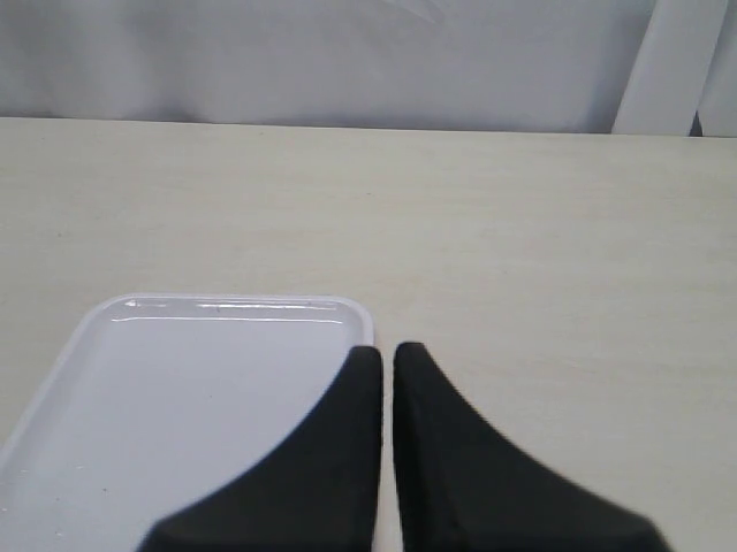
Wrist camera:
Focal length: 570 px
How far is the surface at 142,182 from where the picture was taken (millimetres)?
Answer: 583 mm.
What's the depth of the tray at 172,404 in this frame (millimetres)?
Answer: 359 mm.
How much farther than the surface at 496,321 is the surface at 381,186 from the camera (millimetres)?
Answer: 170 mm.
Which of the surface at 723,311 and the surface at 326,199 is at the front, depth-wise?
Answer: The surface at 723,311.
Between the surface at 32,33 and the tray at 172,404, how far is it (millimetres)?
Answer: 533 mm.
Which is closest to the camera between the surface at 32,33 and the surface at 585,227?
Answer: The surface at 585,227.
